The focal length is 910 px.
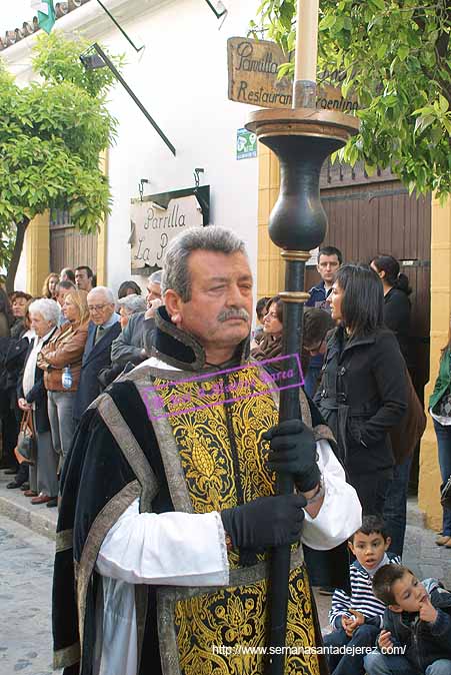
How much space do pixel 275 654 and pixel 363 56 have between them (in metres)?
2.55

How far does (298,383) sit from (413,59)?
1984 mm

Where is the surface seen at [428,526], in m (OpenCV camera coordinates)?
(1.53, 1.42, 6.83)

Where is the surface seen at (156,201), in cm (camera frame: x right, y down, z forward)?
(-84, -164, 1100)

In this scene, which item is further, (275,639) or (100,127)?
(100,127)

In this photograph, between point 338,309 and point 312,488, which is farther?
point 338,309

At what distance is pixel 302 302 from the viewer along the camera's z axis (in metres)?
2.05

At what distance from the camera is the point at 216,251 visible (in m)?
2.30

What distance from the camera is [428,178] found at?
403cm

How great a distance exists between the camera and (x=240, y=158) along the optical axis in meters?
9.53

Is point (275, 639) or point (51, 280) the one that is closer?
point (275, 639)

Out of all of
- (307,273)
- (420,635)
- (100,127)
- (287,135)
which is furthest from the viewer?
(100,127)

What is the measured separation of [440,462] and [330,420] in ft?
6.06

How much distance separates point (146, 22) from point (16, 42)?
4.12 m

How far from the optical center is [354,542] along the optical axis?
13.5 feet

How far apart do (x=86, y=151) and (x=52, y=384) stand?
4182 millimetres

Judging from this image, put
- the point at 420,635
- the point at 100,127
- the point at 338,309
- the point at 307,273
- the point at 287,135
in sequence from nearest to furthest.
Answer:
1. the point at 287,135
2. the point at 420,635
3. the point at 338,309
4. the point at 307,273
5. the point at 100,127

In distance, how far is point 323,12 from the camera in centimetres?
384

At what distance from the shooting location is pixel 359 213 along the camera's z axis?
8.12m

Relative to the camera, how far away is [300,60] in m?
2.03

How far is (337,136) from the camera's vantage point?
2025 millimetres

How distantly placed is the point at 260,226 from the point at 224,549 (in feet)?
23.4

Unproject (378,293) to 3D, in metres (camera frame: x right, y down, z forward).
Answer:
(0.82, -0.23, 4.84)
